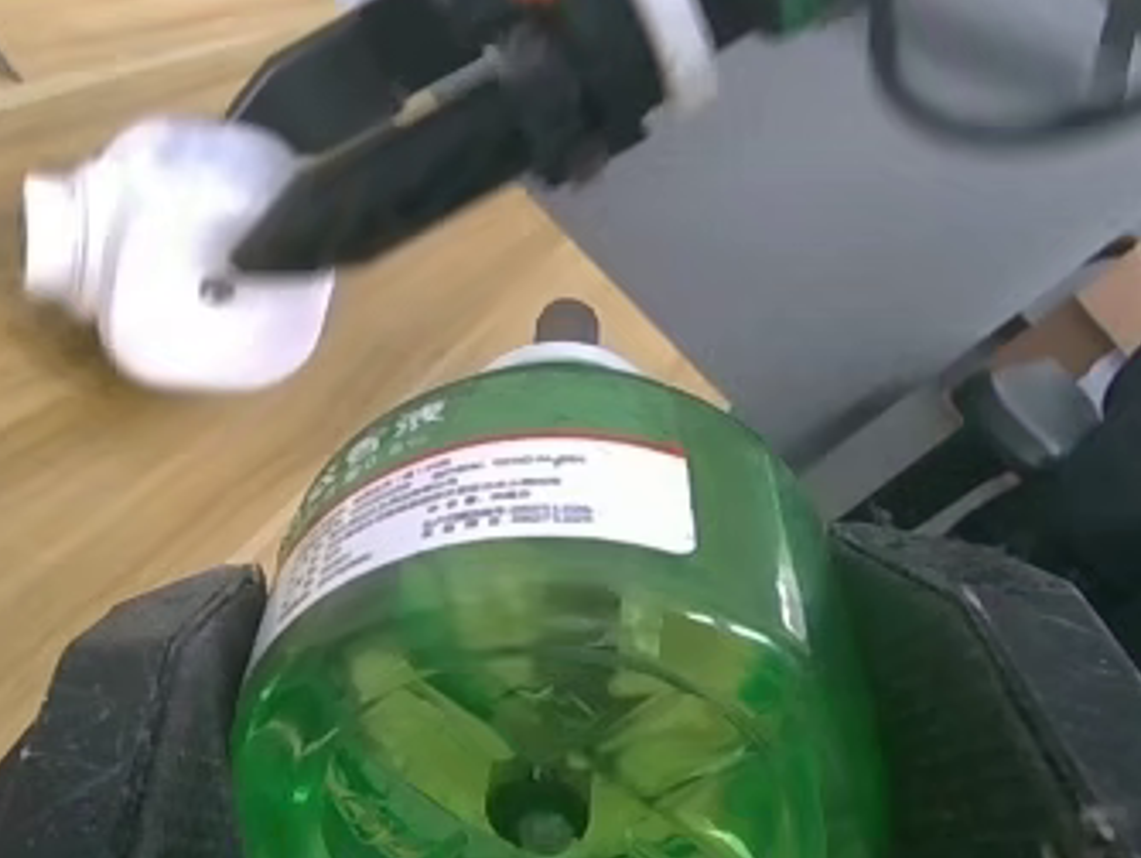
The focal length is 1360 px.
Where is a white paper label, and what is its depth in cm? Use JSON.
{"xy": [606, 490], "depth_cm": 8.8}
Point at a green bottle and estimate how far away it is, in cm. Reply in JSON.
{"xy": [561, 784], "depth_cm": 8.7}
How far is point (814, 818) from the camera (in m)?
0.086
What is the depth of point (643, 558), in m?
0.082
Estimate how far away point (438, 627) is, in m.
0.082
